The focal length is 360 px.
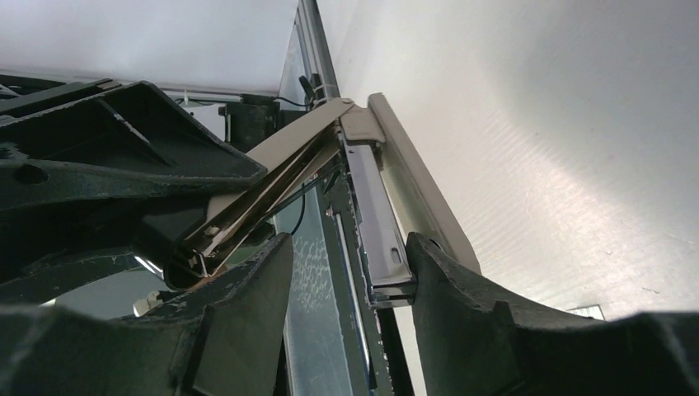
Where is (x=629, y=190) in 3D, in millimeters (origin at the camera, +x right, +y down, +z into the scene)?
(128, -3, 162)

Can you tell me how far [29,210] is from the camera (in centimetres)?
14.6

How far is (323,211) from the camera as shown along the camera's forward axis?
1.858 feet

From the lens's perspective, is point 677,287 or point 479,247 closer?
point 677,287

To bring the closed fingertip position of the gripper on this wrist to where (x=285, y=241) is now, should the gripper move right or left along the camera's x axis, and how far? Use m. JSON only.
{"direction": "left", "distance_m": 0.023}

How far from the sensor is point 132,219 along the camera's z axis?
0.16 metres

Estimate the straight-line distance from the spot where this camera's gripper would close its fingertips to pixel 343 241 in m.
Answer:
0.35

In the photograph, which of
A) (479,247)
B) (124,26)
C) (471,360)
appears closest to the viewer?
(471,360)

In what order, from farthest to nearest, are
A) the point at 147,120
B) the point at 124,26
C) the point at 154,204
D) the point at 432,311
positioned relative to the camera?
the point at 124,26 → the point at 147,120 → the point at 154,204 → the point at 432,311

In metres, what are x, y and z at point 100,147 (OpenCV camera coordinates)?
(-0.107, -0.022, 0.150)

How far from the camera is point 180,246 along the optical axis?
0.13 metres

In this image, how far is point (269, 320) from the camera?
0.341 ft

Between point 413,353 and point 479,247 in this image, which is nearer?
point 479,247

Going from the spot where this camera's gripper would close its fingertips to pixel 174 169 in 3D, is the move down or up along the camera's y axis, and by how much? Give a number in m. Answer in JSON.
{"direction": "up", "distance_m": 0.029}

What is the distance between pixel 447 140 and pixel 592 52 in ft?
0.39

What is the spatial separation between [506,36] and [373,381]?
1.230ft

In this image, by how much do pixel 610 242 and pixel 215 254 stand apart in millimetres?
181

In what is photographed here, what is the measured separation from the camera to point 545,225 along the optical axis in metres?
0.20

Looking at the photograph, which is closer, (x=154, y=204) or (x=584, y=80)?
(x=154, y=204)

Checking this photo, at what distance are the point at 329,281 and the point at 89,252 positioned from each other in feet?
1.37

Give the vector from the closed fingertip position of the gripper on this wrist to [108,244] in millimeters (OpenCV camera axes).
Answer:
(-105, 3, 5)

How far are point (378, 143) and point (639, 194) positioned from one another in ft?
0.40

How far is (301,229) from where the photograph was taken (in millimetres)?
695

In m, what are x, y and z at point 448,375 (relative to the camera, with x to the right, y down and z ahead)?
(0.023, 0.044, 0.087)

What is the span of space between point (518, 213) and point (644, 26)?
0.11 metres

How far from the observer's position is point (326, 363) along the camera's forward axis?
22.31 inches

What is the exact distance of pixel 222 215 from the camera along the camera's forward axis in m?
0.14
